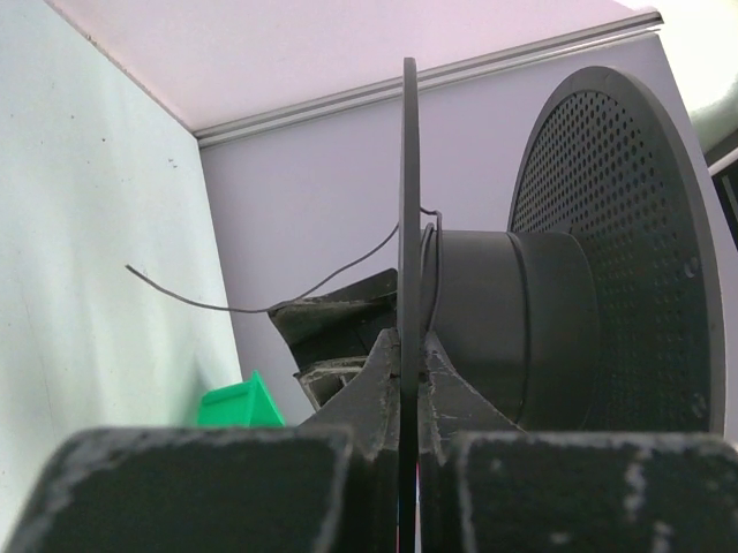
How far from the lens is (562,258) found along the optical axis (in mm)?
166

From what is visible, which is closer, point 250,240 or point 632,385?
point 632,385

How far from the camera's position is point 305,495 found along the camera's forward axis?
0.032 m

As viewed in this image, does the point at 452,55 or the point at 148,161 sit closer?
the point at 148,161

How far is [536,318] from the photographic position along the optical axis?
15.8cm

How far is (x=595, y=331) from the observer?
153mm

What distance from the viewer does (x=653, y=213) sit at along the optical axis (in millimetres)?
123

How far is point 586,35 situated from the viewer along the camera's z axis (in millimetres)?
918

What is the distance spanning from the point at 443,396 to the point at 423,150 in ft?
2.983

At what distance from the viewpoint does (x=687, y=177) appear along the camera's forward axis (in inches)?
4.44

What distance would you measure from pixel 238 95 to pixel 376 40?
26.7cm

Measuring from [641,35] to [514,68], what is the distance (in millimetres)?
263

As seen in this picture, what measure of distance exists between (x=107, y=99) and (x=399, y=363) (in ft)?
2.385

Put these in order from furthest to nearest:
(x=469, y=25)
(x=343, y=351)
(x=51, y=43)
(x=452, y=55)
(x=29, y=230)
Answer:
(x=452, y=55) > (x=469, y=25) > (x=51, y=43) > (x=29, y=230) > (x=343, y=351)

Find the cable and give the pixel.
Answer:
(251, 311)

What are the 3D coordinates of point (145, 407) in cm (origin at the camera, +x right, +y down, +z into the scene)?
(-25.3, 15.0, 59.1)

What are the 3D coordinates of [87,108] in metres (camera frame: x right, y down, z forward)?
(-0.342, -0.205, 0.638)

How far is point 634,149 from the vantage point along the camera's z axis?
133mm
